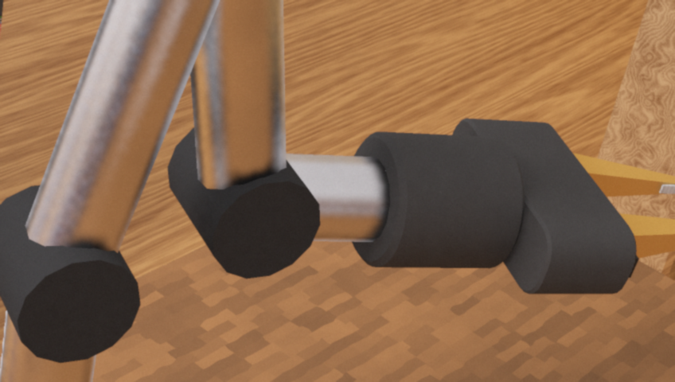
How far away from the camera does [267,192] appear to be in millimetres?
756

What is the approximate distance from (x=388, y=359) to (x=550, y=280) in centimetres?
21.8

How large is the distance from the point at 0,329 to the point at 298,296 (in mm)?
1257

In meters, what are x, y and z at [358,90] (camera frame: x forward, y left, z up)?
(3.005, -0.039, 0.188)

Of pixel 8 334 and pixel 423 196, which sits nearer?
pixel 8 334

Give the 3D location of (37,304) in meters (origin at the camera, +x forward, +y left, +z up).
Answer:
(0.696, 0.130, -0.049)

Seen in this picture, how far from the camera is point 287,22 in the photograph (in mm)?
3189

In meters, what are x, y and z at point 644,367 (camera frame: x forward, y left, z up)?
(1.049, -0.200, -0.115)

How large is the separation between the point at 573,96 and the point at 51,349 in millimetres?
2524

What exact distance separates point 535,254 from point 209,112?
0.190 m

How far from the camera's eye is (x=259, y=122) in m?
0.730

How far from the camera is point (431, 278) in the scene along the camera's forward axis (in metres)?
1.088

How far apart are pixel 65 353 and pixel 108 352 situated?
239 mm

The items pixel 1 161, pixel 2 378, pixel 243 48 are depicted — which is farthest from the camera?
pixel 1 161

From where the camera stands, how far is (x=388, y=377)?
0.988 meters

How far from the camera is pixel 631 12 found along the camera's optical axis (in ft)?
11.687

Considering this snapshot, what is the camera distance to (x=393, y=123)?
2.922 metres

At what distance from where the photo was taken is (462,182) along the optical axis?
80.4cm

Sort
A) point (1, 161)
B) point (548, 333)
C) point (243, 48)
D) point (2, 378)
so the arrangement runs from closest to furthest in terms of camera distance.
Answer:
point (243, 48), point (2, 378), point (548, 333), point (1, 161)

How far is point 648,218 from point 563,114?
2240 millimetres

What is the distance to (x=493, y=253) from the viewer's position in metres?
0.824

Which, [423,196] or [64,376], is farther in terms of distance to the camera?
[423,196]

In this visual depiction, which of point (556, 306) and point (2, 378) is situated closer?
point (2, 378)
